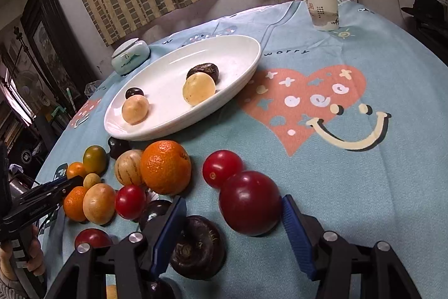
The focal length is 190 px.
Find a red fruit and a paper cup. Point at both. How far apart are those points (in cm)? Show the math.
Red fruit: at (249, 196), depth ≈ 10.1 cm
Paper cup: at (321, 1), depth ≈ 24.1 cm
Gap across the image ≈ 32.1 cm
Depth gap = 24.1 − 10.1 = 14.0 cm
Straight-line distance = √(gap across the image² + depth gap²) = √(32.1² + 14.0²) = 35.0 cm
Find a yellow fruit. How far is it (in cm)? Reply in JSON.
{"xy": [92, 179], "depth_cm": 19.5}
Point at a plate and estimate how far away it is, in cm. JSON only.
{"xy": [235, 54], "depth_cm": 28.3}
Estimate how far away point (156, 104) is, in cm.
27.1
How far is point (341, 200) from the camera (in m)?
0.111
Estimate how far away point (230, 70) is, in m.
0.263
